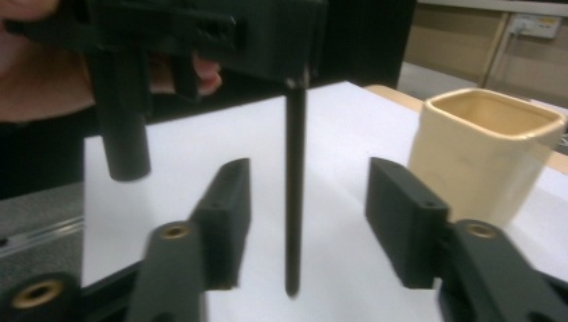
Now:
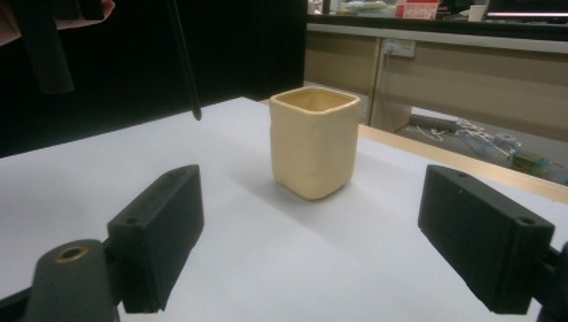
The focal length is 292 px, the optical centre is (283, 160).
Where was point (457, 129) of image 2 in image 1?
out of view
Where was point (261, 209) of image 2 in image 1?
hidden
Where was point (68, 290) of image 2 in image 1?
on the gripper
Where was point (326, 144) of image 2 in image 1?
[506, 178]
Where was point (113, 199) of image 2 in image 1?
hidden
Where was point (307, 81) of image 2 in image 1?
[406, 62]
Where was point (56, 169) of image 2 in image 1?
[164, 152]
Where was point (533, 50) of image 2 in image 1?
out of view
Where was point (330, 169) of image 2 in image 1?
[498, 208]
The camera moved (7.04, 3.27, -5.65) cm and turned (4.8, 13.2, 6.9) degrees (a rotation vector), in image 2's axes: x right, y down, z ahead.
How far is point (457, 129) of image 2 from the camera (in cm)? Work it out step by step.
In image 1: out of view, so can't triangulate
Depth ≈ 209.4 cm
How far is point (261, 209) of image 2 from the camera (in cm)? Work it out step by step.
In image 1: hidden, so can't triangulate
Depth ≈ 32.9 cm
